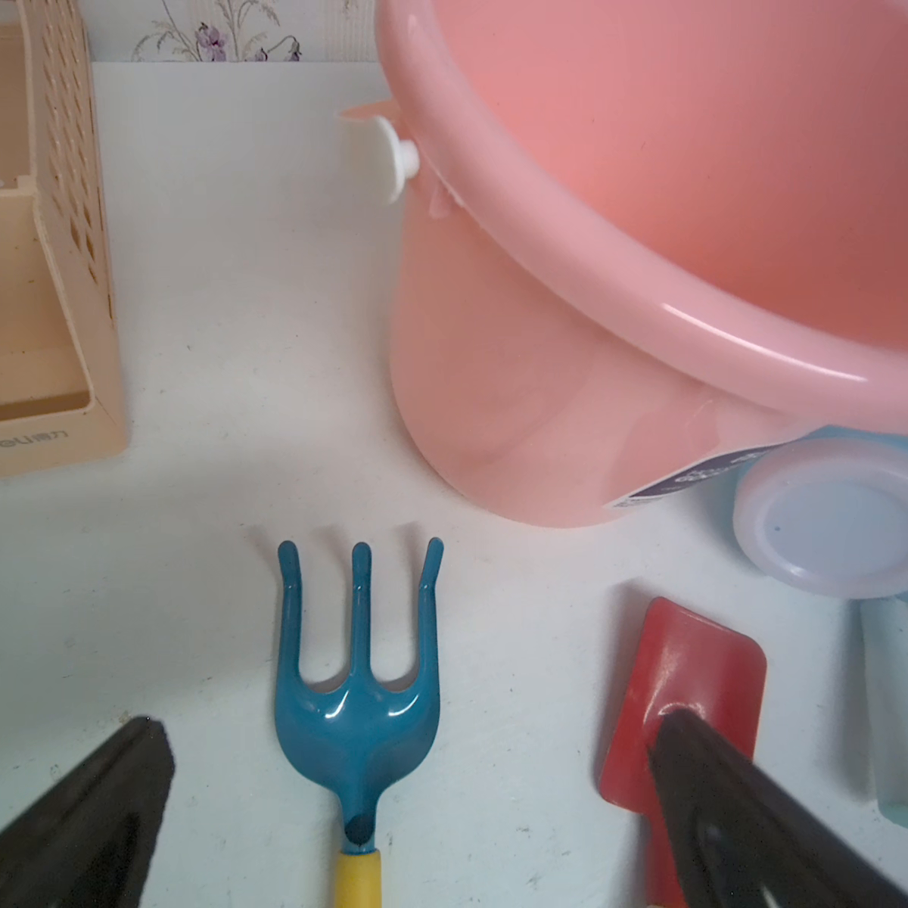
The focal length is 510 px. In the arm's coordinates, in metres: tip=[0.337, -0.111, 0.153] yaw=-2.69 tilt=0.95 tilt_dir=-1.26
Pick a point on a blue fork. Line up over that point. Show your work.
Blue fork: pixel (357, 701)
Going straight down, the gripper lands at: (357, 728)
Gap right in the picture ≈ 0.000 m
Gap up in the picture ≈ 0.010 m
Picture right, in the arm's axes = (cos(yaw), sin(yaw)) = (cos(-2.69), sin(-2.69)) = (-0.900, -0.436)
Picture up, in the arm's axes = (-sin(yaw), cos(yaw)) = (0.436, -0.900)
Move = gap right * picture right + gap up * picture up = 0.000 * (-0.900, -0.436) + 0.010 * (0.436, -0.900) = (0.004, -0.009) m
New position = tip + move = (0.337, -0.111) + (0.004, -0.009) = (0.341, -0.120) m
Length of the move = sqrt(0.004^2 + (-0.009)^2) = 0.010 m
Lined up before moving (within 0.02 m)? 0.010 < 0.02, so yes
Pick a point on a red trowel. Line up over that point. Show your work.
Red trowel: pixel (684, 676)
Going straight down, the gripper lands at: (357, 728)
Gap right in the picture ≈ 0.157 m
Gap up in the picture ≈ 0.019 m
Picture right, in the arm's axes = (cos(yaw), sin(yaw)) = (cos(-2.69), sin(-2.69)) = (-0.900, -0.436)
Picture up, in the arm's axes = (-sin(yaw), cos(yaw)) = (0.436, -0.900)
Move = gap right * picture right + gap up * picture up = 0.157 * (-0.900, -0.436) + 0.019 * (0.436, -0.900) = (-0.133, -0.086) m
New position = tip + move = (0.337, -0.111) + (-0.133, -0.086) = (0.204, -0.197) m
Length of the move = sqrt((-0.133)^2 + (-0.086)^2) = 0.158 m
Lined up before moving (within 0.02 m)? 0.158 >= 0.02, so no
